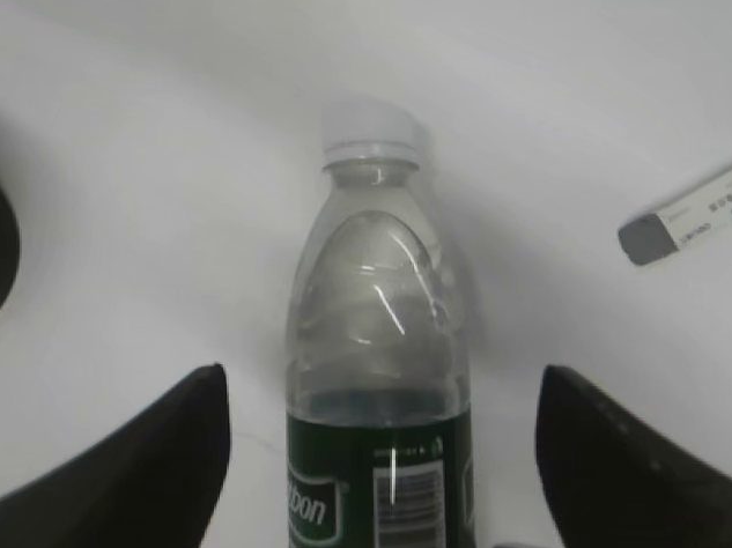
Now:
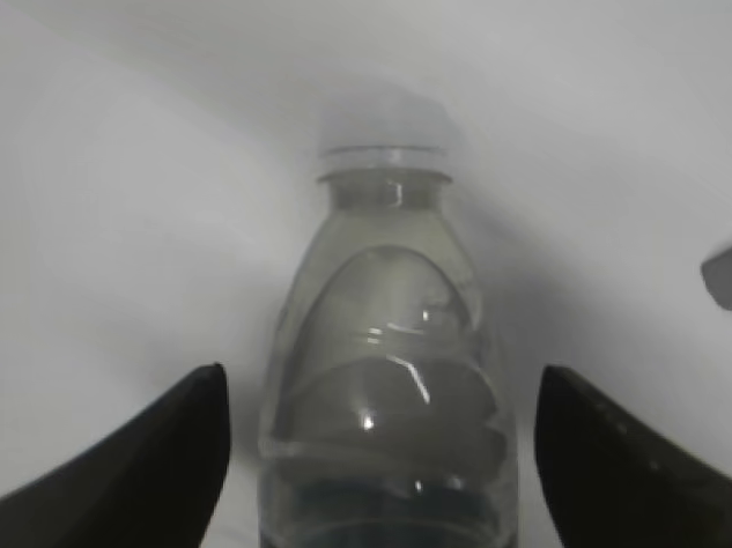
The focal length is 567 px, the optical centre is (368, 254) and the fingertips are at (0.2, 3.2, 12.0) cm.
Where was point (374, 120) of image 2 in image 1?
[360, 123]
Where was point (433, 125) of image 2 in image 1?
[403, 126]
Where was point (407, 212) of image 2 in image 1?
[385, 188]
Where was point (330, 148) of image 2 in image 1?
[331, 144]
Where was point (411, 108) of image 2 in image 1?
[387, 113]
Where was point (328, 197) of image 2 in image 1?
[331, 180]
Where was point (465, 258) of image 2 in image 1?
[427, 219]
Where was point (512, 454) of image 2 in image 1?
[464, 358]
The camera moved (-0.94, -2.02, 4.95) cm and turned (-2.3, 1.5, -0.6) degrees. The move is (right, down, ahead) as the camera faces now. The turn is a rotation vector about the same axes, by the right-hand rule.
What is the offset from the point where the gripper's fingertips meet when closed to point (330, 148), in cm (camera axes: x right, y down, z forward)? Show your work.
In image 1: (331, 144)
Lens distortion: small
With the camera's turn undone = (331, 144) rotated by (2.3, -1.5, 0.6) degrees = (317, 119)
Disparity in y = 119 − 148 = -29 px
Pixels from centre = 119 − 254 = -135 px
Depth = (focal length × move down − pixels from centre × move ahead) ÷ disparity = (567 × (-2.02) − (-135) × 4.95) ÷ (-29) = (-1145.34 − (-668.25)) ÷ (-29) = -477.09 ÷ (-29) = 16.5 cm
Right of the camera = (x − centre x) × depth ÷ focal length = (330 − 368) × 16.5 ÷ 567 = -1.1 cm
Down from the camera = (y − centre y) × depth ÷ focal length = (148 − 254) × 16.5 ÷ 567 = -3.1 cm
From the fingertips = (right, down, depth) − fingertips = (-1.1, -3.1, 16.5) − (0.2, 3.2, 12.0) = (-1.3, -6.3, 4.5) cm
Would closing now pinch that exact spot? no
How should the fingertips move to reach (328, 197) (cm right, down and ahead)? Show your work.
In image 1: (331, 180)
Lens distortion: small
With the camera's turn undone = (331, 180) rotated by (2.3, -1.5, 0.6) degrees = (317, 156)
Disparity in y = 156 − 197 = -41 px
Pixels from centre = 156 − 254 = -98 px
Depth = (focal length × move down − pixels from centre × move ahead) ÷ disparity = (567 × (-2.02) − (-98) × 4.95) ÷ (-41) = (-1145.34 − (-485.1)) ÷ (-41) = -660.24 ÷ (-41) = 16.1 cm
Right of the camera = (x − centre x) × depth ÷ focal length = (328 − 368) × 16.1 ÷ 567 = -1.1 cm
Down from the camera = (y − centre y) × depth ÷ focal length = (197 − 254) × 16.1 ÷ 567 = -1.6 cm
From the fingertips = (right, down, depth) − fingertips = (-1.1, -1.6, 16.1) − (0.2, 3.2, 12.0) = (-1.3, -4.8, 4.1) cm
Would closing now pinch that exact spot? no
